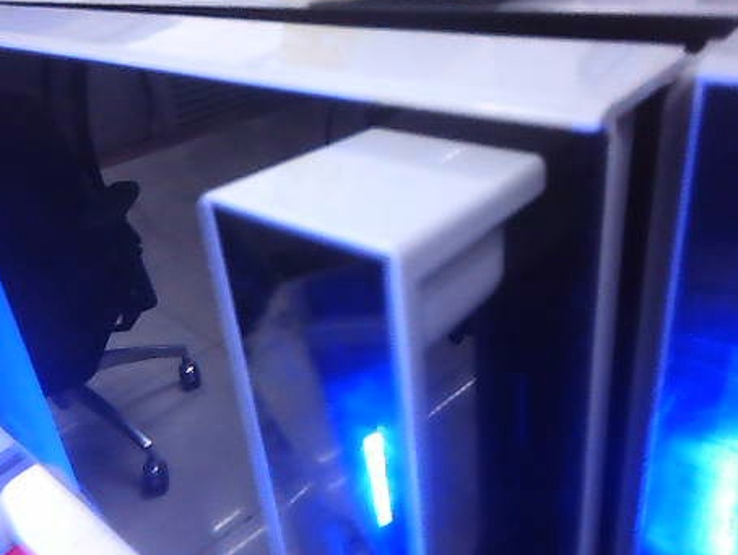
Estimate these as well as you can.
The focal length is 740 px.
camera range to the spot at pixel (306, 46) ... 16 centimetres
camera range to the spot at pixel (527, 336) ... 13 centimetres
distance camera to the spot at pixel (701, 349) ... 13 centimetres
the spot at pixel (514, 249) depth from viewpoint ... 12 centimetres
measured distance the spot at pixel (527, 301) to the spot at pixel (514, 249) ... 1 centimetre
